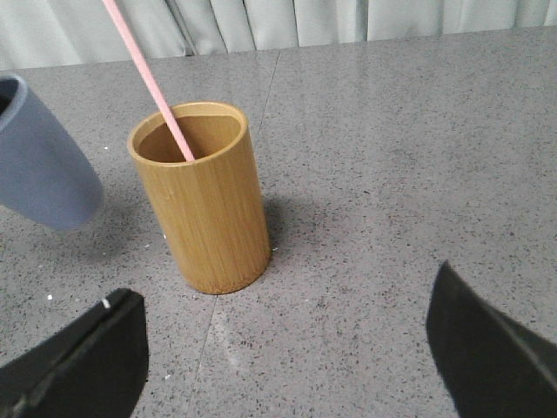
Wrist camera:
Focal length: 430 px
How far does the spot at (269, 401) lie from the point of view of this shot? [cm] 27.8 cm.
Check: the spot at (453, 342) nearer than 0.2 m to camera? Yes.
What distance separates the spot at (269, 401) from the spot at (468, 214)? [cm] 23.0 cm.
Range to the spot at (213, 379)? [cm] 29.4 cm.
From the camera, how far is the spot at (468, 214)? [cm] 37.7 cm.
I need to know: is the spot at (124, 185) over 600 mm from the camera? No.
